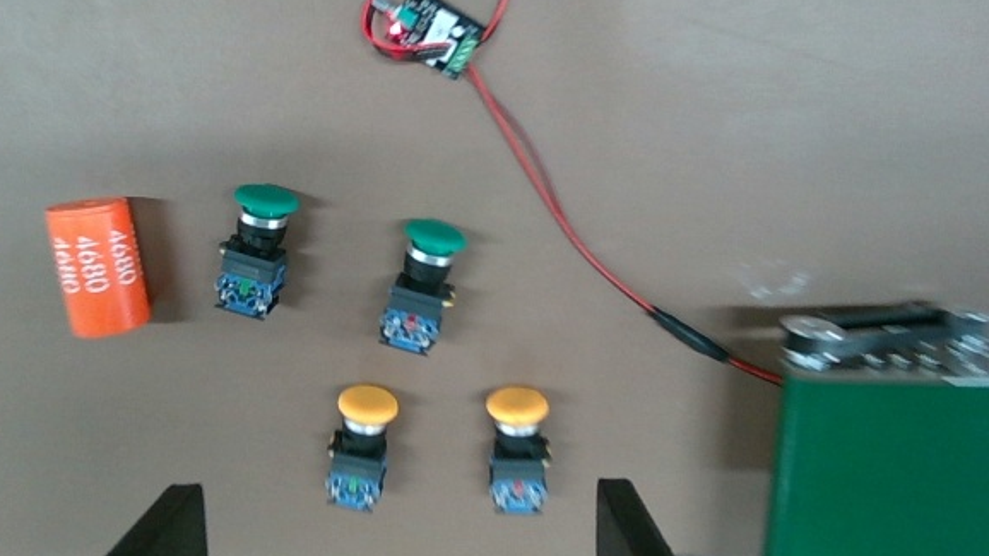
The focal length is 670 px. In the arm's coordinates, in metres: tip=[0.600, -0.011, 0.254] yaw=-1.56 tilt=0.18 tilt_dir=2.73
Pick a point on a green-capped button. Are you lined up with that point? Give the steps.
Green-capped button: pixel (438, 238)
Where the gripper would land: (459, 248)
Offset right in the picture: about -0.012 m
Offset up in the picture: about 0.006 m
Picture right, in the arm's axes = (cos(yaw), sin(yaw)) = (cos(-1.56), sin(-1.56)) = (0.011, -1.000)
Picture up, in the arm's axes = (-sin(yaw), cos(yaw)) = (1.000, 0.011)
Move = offset right * picture right + offset up * picture up = -0.012 * (0.011, -1.000) + 0.006 * (1.000, 0.011) = (0.006, 0.012) m
Goal = tip + move = (0.600, -0.011) + (0.006, 0.012) = (0.606, 0.001) m
Length of the move = sqrt(0.006^2 + 0.012^2) = 0.013 m
Lined up (within 0.02 m)? 0.013 < 0.02, so yes
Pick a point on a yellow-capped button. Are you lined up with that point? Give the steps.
Yellow-capped button: pixel (519, 408)
Where the gripper would land: (459, 248)
Offset right in the picture: about 0.037 m
Offset up in the picture: about -0.104 m
Picture right, in the arm's axes = (cos(yaw), sin(yaw)) = (cos(-1.56), sin(-1.56)) = (0.011, -1.000)
Picture up, in the arm's axes = (-sin(yaw), cos(yaw)) = (1.000, 0.011)
Move = offset right * picture right + offset up * picture up = 0.037 * (0.011, -1.000) + (-0.104) * (1.000, 0.011) = (-0.104, -0.038) m
Goal = tip + move = (0.600, -0.011) + (-0.104, -0.038) = (0.496, -0.049) m
Length of the move = sqrt((-0.104)^2 + (-0.038)^2) = 0.111 m
Lined up (within 0.02 m)? 0.111 >= 0.02, so no
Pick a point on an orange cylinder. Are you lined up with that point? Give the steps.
Orange cylinder: pixel (96, 259)
Where the gripper would land: (459, 248)
Offset right in the picture: about -0.218 m
Offset up in the picture: about -0.003 m
Picture right, in the arm's axes = (cos(yaw), sin(yaw)) = (cos(-1.56), sin(-1.56)) = (0.011, -1.000)
Picture up, in the arm's axes = (-sin(yaw), cos(yaw)) = (1.000, 0.011)
Move = offset right * picture right + offset up * picture up = -0.218 * (0.011, -1.000) + (-0.003) * (1.000, 0.011) = (-0.005, 0.218) m
Goal = tip + move = (0.600, -0.011) + (-0.005, 0.218) = (0.595, 0.207) m
Length of the move = sqrt((-0.005)^2 + 0.218^2) = 0.218 m
Lined up (within 0.02 m)? 0.218 >= 0.02, so no
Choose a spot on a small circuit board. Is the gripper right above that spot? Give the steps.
Small circuit board: pixel (425, 19)
Where the gripper would land: (459, 248)
Offset right in the picture: about -0.019 m
Offset up in the picture: about 0.132 m
Picture right, in the arm's axes = (cos(yaw), sin(yaw)) = (cos(-1.56), sin(-1.56)) = (0.011, -1.000)
Picture up, in the arm's axes = (-sin(yaw), cos(yaw)) = (1.000, 0.011)
Move = offset right * picture right + offset up * picture up = -0.019 * (0.011, -1.000) + 0.132 * (1.000, 0.011) = (0.132, 0.020) m
Goal = tip + move = (0.600, -0.011) + (0.132, 0.020) = (0.732, 0.009) m
Length of the move = sqrt(0.132^2 + 0.020^2) = 0.134 m
Lined up (within 0.02 m)? 0.134 >= 0.02, so no
